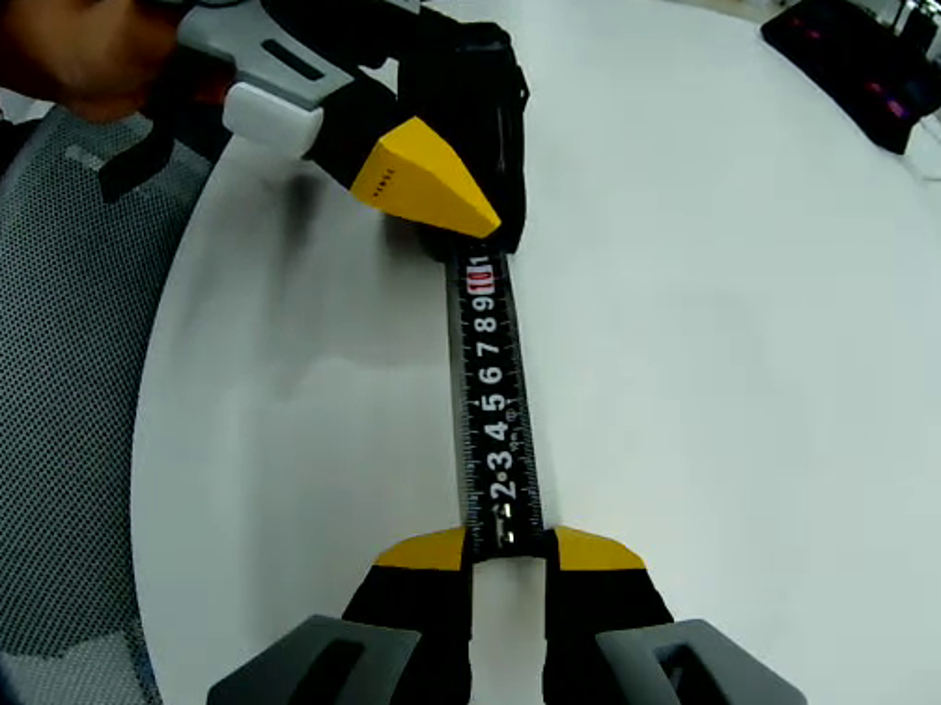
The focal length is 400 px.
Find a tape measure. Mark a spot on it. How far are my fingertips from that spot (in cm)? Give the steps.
Where the fingertips would meet: at (522, 512), depth ≈ 12.5 cm
Tape measure: at (499, 483), depth ≈ 11.1 cm
Ahead = object depth − fingertip depth = 11.1 − 12.5 = -1.4 cm
Right of the fingertips ≈ -0.7 cm
Down from the fingertips ≈ -1.7 cm
Straight-line distance = √(ahead² + right² + down²) = √((-1.4)² + (-0.7)² + (-1.7)²) = 2.3 cm
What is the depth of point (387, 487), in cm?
13.5
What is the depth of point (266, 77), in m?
0.088
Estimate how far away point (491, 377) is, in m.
0.122
